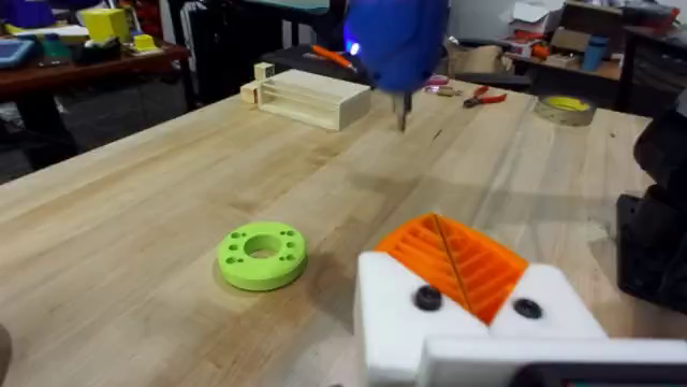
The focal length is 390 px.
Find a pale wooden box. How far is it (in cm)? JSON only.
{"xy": [311, 99], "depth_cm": 69.7}
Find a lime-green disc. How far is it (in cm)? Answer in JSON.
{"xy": [261, 255], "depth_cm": 40.7}
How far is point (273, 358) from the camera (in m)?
0.314
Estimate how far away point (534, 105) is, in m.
0.833
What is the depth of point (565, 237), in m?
0.460
